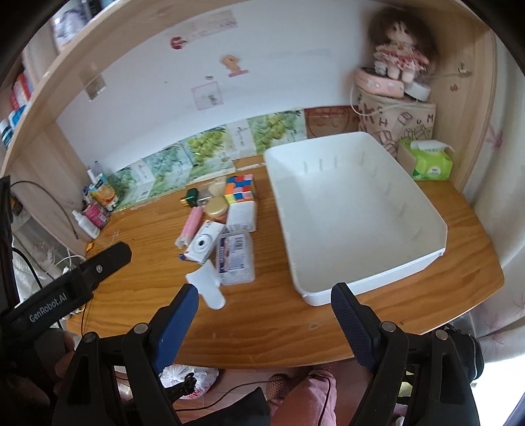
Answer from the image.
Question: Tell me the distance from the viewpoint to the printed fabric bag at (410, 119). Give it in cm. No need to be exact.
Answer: 34 centimeters

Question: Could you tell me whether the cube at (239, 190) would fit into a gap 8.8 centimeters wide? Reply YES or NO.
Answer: YES

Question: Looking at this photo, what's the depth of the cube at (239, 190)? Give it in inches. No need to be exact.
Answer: 16 inches

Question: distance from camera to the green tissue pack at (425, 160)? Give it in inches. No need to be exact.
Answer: 13 inches

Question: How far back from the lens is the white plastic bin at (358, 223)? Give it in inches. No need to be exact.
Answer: 14 inches

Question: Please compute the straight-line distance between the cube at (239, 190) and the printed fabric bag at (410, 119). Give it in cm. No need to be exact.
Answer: 45 centimeters

